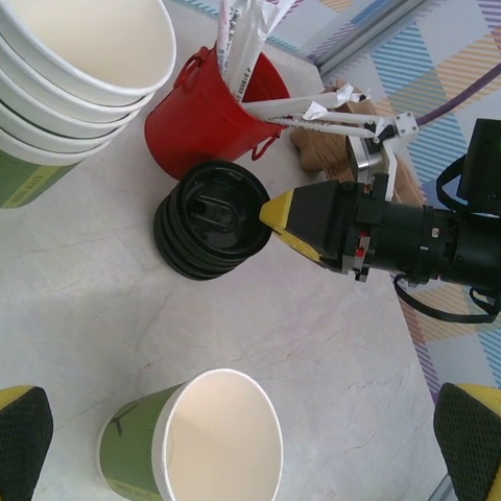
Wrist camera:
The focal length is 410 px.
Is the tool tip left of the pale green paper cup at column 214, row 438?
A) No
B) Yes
A
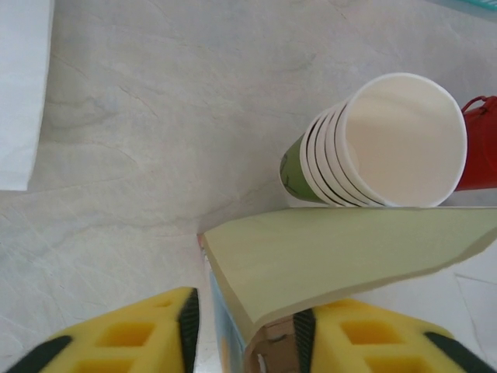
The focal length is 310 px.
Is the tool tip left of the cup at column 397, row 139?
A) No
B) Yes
B
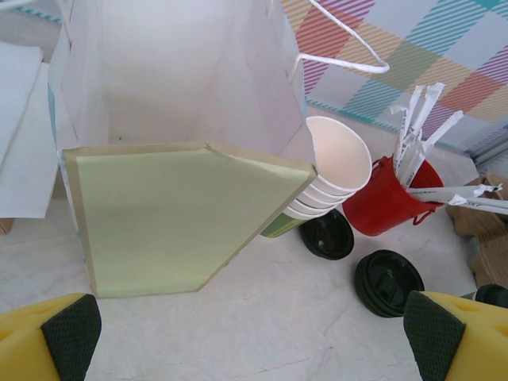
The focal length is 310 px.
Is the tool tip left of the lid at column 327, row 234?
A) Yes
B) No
A
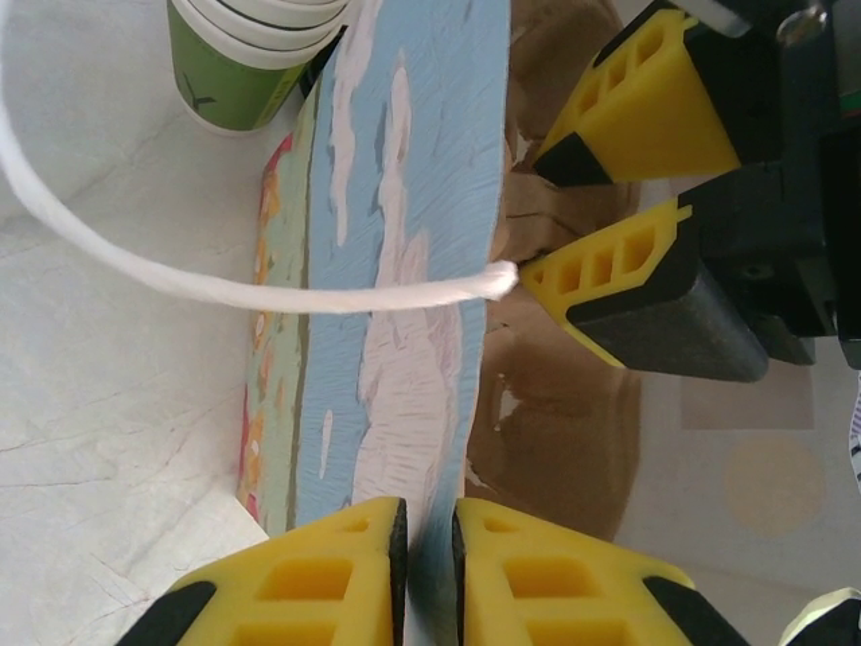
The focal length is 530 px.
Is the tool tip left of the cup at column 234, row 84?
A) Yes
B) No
B
